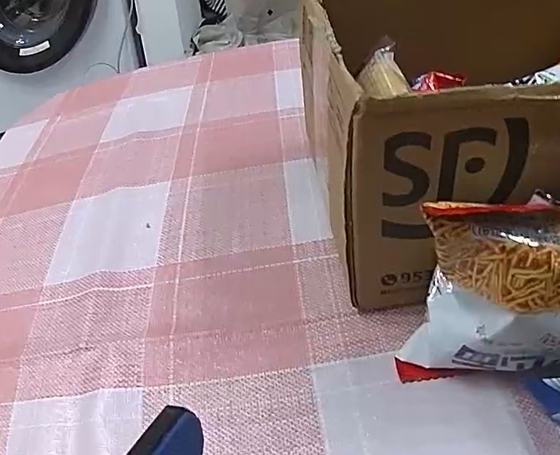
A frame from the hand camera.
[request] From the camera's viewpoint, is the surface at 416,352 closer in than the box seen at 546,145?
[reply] No
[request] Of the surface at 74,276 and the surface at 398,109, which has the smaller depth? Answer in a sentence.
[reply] Weighing the surface at 74,276 against the surface at 398,109 for camera distance, the nearer is the surface at 398,109.
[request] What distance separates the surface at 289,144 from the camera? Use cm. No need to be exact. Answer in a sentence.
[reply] The z-distance from the camera to the surface at 289,144 is 41 centimeters.
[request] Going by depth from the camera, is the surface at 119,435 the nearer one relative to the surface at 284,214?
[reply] Yes
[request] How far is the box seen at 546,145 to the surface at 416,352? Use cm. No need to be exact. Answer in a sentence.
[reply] The segment joining the box seen at 546,145 and the surface at 416,352 has a length of 12 centimeters.
